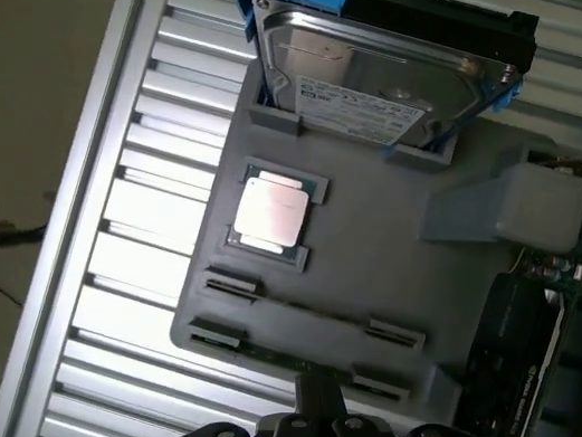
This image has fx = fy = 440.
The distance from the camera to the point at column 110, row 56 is 312 millimeters.
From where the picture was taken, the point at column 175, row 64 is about 314 millimeters away.
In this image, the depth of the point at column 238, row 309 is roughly 296 millimeters.
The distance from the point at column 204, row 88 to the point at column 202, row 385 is 209 millimeters.
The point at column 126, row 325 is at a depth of 307 millimeters.
